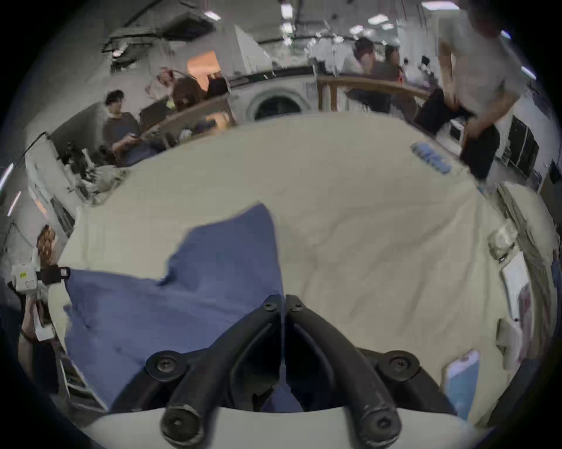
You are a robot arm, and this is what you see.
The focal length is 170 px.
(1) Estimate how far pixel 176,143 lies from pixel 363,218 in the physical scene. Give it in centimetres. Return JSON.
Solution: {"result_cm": 199.7}
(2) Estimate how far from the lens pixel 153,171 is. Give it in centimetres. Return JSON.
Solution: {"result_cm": 59.6}
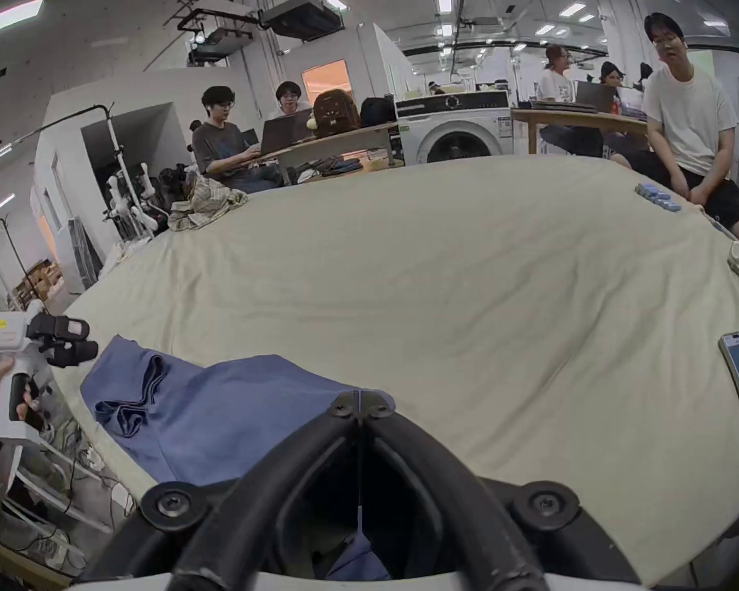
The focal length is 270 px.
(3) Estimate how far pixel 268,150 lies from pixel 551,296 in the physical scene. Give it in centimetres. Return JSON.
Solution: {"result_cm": 160.7}
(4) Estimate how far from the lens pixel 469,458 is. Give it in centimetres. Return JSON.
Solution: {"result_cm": 15.8}
